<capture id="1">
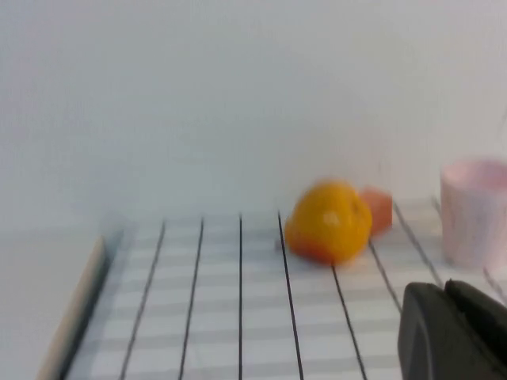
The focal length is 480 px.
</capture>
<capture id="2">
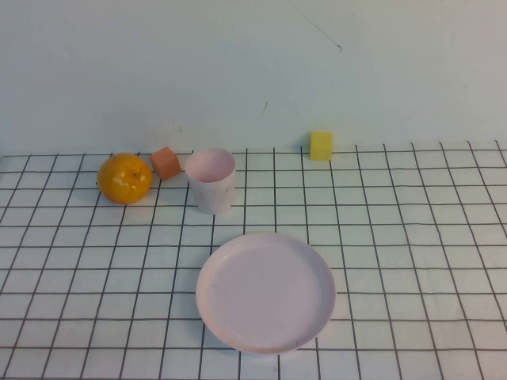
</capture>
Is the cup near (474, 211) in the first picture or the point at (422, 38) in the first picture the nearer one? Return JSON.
{"result": "cup near (474, 211) in the first picture"}
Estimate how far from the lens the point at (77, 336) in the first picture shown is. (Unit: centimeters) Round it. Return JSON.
{"result_cm": 48}
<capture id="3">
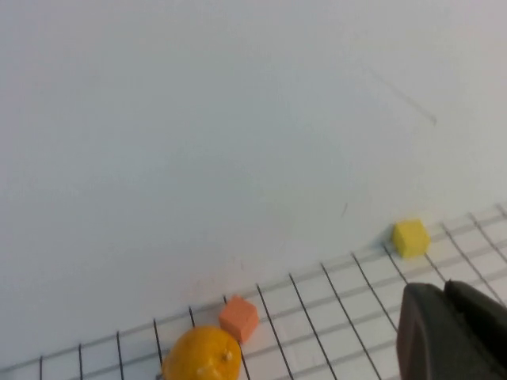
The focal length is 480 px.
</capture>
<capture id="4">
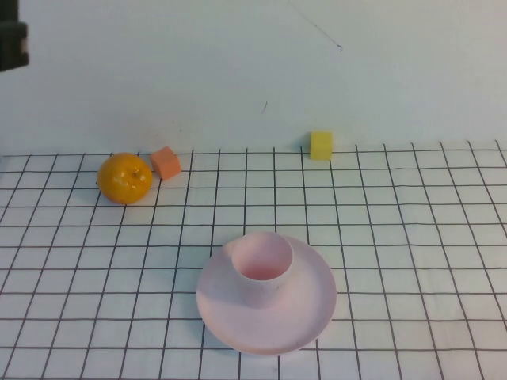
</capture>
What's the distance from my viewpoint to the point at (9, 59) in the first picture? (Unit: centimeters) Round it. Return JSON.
{"result_cm": 52}
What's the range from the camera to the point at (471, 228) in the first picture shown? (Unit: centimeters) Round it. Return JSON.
{"result_cm": 47}
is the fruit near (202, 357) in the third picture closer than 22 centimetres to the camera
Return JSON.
{"result": false}
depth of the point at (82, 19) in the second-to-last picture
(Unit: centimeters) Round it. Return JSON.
{"result_cm": 37}
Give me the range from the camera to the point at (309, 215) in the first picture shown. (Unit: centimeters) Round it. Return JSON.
{"result_cm": 49}
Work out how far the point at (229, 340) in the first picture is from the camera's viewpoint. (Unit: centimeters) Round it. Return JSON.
{"result_cm": 43}
